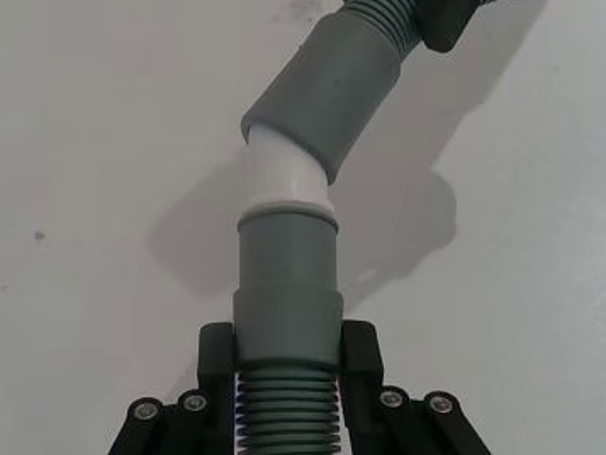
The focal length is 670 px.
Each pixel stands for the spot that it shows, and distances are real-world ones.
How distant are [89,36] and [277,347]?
28.2 cm

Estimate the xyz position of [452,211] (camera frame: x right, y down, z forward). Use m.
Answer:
(0.064, -0.007, 0.291)

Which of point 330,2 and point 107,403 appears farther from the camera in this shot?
point 330,2

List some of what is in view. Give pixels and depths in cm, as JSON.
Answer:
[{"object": "white spigot", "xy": [282, 175], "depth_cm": 16.3}]

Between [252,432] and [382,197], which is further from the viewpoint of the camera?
[382,197]

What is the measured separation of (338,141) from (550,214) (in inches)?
6.03

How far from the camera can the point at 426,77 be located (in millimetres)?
336

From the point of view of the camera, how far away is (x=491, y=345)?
258 mm

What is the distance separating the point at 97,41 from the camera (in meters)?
0.367

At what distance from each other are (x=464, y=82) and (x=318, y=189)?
7.62 inches

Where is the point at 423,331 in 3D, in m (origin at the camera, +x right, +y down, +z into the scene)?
(0.047, 0.041, 0.261)

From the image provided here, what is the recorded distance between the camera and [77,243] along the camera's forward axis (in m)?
0.292

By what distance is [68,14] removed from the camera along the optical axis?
0.381 metres

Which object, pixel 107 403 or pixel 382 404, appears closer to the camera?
pixel 382 404

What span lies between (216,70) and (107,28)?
0.073 metres

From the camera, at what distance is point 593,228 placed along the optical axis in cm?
28.4

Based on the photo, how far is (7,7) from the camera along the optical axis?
386mm

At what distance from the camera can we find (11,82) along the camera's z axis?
1.150ft
